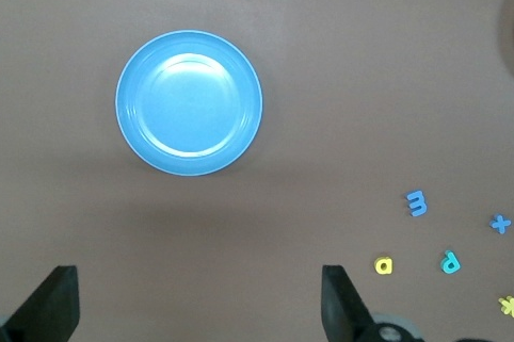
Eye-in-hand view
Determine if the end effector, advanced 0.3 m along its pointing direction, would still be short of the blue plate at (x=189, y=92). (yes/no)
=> Yes.
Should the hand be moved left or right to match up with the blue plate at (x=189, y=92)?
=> Left.
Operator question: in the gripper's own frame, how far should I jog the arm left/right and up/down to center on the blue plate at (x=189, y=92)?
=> 0.043 m left / 0.063 m up.
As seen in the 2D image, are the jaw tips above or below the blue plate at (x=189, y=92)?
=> Below.
